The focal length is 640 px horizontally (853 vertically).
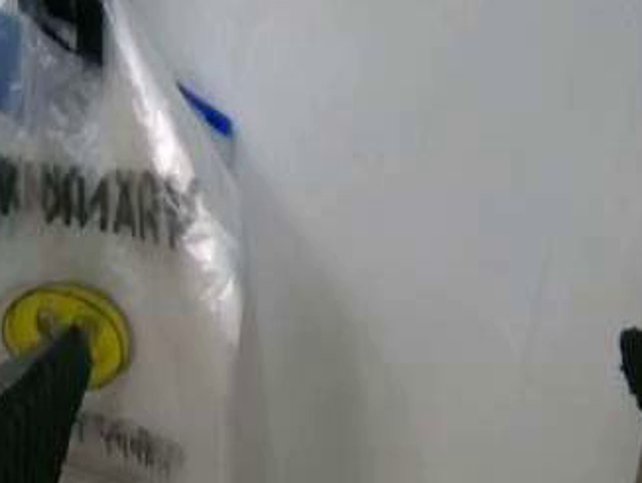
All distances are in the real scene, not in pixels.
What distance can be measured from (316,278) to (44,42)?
0.251 meters

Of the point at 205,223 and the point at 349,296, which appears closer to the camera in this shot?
the point at 205,223

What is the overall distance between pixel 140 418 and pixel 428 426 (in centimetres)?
25.8

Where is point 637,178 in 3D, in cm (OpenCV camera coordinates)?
(26.4, -3.8, 55.9)

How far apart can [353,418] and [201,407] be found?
0.174 metres

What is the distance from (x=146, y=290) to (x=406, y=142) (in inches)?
8.95

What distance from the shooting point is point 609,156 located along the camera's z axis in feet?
1.818

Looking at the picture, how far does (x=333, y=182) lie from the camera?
538mm

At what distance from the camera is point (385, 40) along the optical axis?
52.4cm

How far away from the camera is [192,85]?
1.695 feet

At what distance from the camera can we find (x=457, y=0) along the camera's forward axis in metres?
0.524

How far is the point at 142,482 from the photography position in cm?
47.6

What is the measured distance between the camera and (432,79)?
20.95 inches

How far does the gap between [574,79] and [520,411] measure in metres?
0.218

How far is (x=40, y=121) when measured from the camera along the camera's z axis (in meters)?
0.483

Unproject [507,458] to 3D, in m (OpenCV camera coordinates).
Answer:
(0.171, 0.151, 0.591)

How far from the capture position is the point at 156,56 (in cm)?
47.5

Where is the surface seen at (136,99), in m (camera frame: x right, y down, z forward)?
(-0.133, -0.075, 0.462)

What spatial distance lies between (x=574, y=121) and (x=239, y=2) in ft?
0.920

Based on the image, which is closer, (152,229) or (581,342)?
(152,229)
